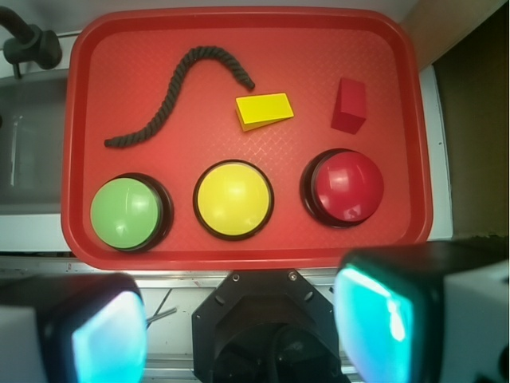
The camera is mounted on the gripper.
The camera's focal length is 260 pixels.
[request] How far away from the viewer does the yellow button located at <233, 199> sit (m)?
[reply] 0.258m
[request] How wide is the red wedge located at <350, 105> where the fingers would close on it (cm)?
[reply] 3.3cm
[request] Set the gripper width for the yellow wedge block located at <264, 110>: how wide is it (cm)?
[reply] 3.3cm
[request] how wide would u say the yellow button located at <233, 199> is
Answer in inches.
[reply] 3.1in
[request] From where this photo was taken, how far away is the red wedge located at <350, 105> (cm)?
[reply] 28.3cm
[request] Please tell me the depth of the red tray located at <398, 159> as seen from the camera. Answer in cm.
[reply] 30.1cm
